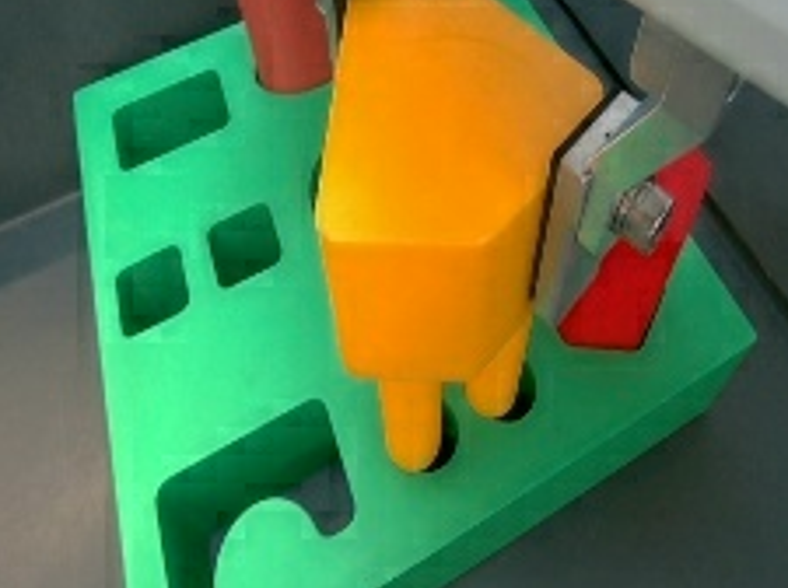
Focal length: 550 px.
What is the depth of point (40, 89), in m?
0.28
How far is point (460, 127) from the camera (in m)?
0.12
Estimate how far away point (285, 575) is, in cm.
17.4
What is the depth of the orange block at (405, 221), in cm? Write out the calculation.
Actual size ≈ 4.8 cm
Edge pixels: (320, 204), (532, 246)
Apparent size = √((532 − 320)² + (246 − 204)²) = 216 px
Depth = focal length × actual size / apparent size = 550 × 4.8 / 216 = 12.2 cm
